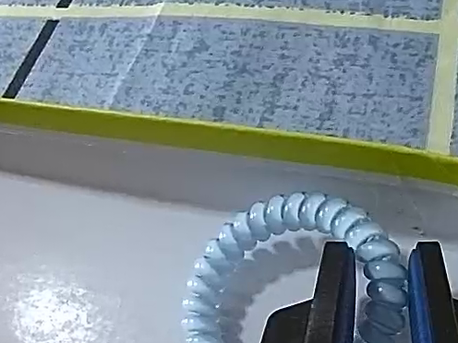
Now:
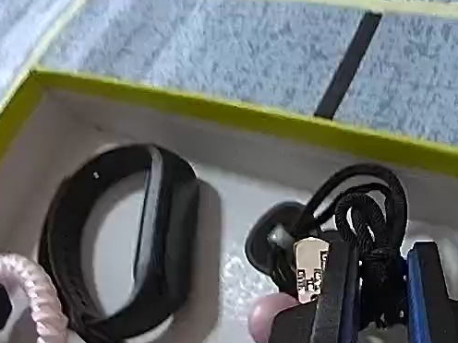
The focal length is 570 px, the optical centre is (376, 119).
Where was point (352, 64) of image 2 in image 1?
[30, 62]
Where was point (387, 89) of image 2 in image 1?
[50, 80]
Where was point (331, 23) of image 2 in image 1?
[22, 32]
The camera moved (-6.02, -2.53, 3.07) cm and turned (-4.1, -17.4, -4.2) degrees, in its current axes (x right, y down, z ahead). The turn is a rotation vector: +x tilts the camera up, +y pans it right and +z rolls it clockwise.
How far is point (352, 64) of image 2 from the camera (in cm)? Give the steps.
Same point in image 1: (30, 62)
Lens distortion: too large to triangulate
Depth by eye ~ 18.5 cm
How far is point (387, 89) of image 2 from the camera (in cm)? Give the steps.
Same point in image 1: (50, 80)
Lens distortion: too large to triangulate
Depth by eye ~ 17.6 cm
